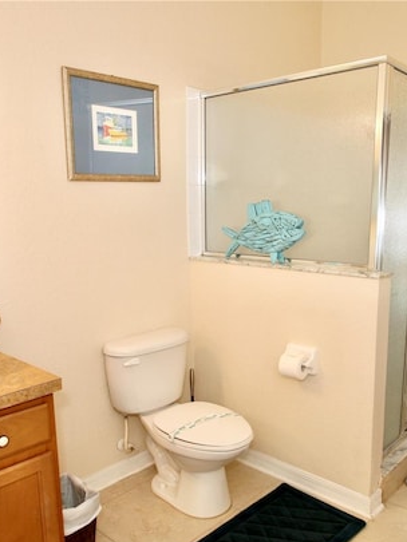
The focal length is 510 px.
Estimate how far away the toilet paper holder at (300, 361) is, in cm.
233.2
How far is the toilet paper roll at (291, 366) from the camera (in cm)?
232.2
